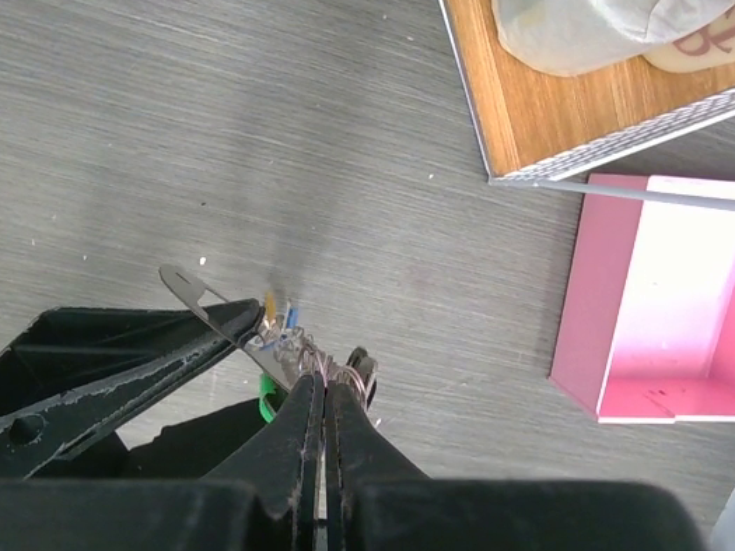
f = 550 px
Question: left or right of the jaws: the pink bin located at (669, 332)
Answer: right

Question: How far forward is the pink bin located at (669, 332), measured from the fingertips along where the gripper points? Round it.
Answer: 20 centimetres

